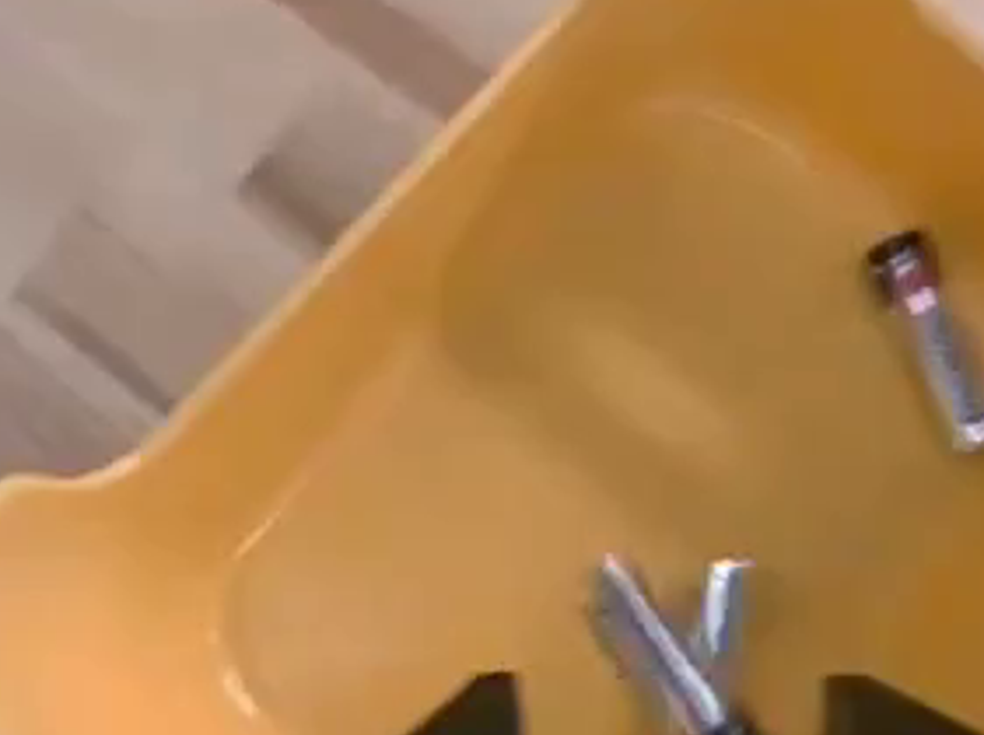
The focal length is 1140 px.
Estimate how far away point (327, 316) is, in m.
0.210
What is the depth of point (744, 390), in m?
0.251
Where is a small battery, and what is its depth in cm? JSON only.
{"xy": [898, 260], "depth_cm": 24.5}
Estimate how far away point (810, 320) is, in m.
0.253
